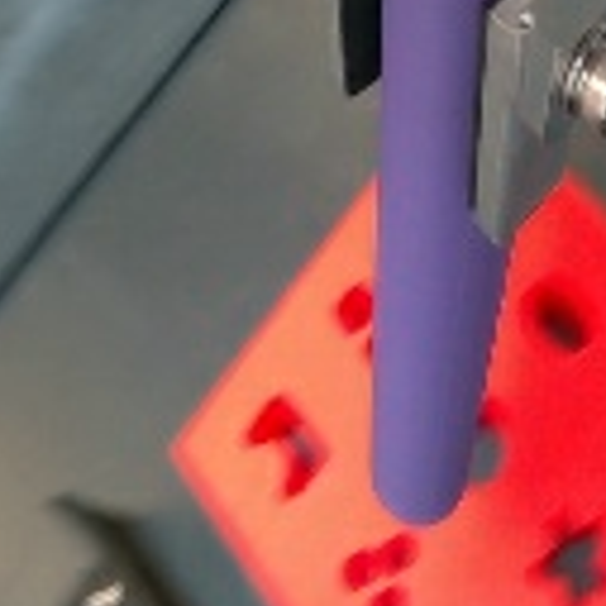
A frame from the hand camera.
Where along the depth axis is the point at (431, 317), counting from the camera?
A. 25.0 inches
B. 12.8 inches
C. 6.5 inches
C
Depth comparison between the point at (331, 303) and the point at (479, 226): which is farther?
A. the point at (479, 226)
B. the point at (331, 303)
B
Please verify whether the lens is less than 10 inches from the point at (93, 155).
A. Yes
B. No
B
